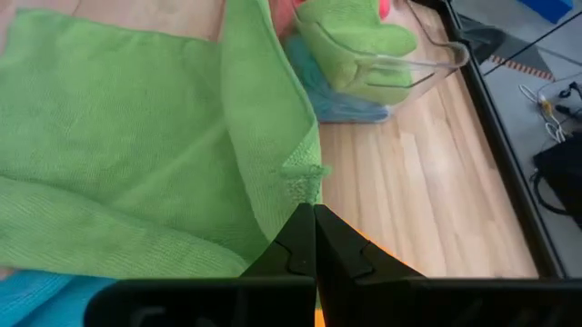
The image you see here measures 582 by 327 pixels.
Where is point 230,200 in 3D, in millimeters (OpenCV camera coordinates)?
(-45, 28, 234)

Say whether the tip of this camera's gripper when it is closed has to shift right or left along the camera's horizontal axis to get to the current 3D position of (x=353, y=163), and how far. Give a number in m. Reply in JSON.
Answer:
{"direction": "right", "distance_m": 0.059}

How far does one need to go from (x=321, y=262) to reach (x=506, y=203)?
1.272 ft

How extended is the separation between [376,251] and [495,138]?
43.2 cm

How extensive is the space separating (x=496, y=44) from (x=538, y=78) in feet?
9.261

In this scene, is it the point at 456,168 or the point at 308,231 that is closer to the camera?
the point at 308,231

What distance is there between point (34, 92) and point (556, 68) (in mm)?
3869

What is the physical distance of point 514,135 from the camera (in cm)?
203.7

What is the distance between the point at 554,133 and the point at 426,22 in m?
2.463

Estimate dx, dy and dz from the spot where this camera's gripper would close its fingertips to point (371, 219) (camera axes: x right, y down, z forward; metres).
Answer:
(0.072, 0.035, 0.184)

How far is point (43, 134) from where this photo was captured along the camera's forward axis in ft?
0.735

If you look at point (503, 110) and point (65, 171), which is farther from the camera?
point (503, 110)

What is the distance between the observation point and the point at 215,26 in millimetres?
340

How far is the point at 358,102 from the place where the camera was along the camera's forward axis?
0.991 feet

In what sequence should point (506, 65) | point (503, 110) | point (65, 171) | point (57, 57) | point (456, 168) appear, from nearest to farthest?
point (65, 171) < point (57, 57) < point (456, 168) < point (503, 110) < point (506, 65)

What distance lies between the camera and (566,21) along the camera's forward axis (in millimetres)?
3352

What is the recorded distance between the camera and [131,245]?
19.3cm

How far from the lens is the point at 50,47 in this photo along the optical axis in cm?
25.9

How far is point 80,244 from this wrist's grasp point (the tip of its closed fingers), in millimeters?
164

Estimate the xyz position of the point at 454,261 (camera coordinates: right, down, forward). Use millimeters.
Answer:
(173, 100, 304)

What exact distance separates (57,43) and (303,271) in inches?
12.63

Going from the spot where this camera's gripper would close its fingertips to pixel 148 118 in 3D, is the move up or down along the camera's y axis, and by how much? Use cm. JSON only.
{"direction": "up", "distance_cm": 6.0}

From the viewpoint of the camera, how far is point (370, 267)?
0.062 m

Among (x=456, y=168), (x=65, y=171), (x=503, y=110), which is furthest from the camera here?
(x=503, y=110)

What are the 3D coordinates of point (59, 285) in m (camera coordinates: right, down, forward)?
(-0.132, 0.070, 0.169)

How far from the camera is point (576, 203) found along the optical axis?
1.706 meters

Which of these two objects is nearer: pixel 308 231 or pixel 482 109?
pixel 308 231
